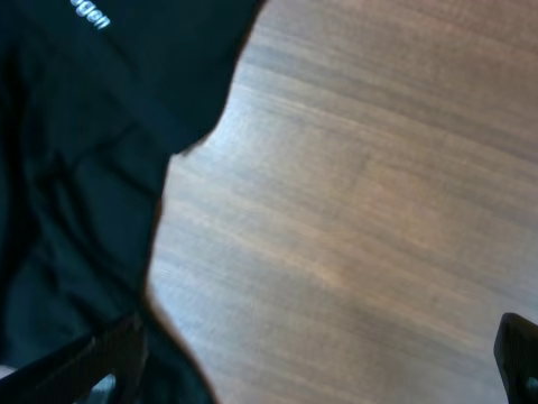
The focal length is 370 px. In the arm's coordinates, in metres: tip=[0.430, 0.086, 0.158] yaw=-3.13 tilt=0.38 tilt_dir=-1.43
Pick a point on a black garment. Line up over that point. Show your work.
Black garment: at (92, 100)
Going straight down, the gripper lands at: (334, 232)
Offset right in the picture ≈ -0.169 m
Offset up in the picture ≈ 0.091 m
Picture right, in the arm's axes = (cos(yaw), sin(yaw)) = (cos(-3.13), sin(-3.13)) = (-1.000, -0.012)
Picture up, in the arm's axes = (-sin(yaw), cos(yaw)) = (0.012, -1.000)
Move = offset right · picture right + offset up · picture up = -0.169 · (-1.000, -0.012) + 0.091 · (0.012, -1.000) = (0.170, -0.089) m
Goal = tip + move = (0.430, 0.086) + (0.170, -0.089) = (0.600, -0.003) m
Length of the move = √(0.170² + (-0.089)²) = 0.192 m
Lined up already (within 0.02 m)? 0.192 ≥ 0.02, so no
